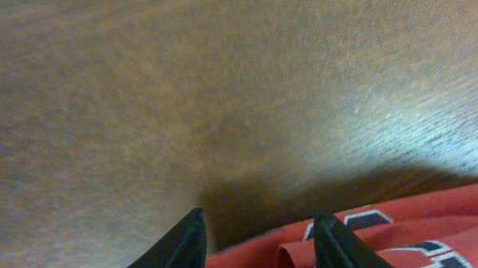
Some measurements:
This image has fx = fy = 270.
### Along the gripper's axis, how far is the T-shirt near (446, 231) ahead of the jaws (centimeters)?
about 2 cm

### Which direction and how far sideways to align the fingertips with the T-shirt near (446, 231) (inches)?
4 in right

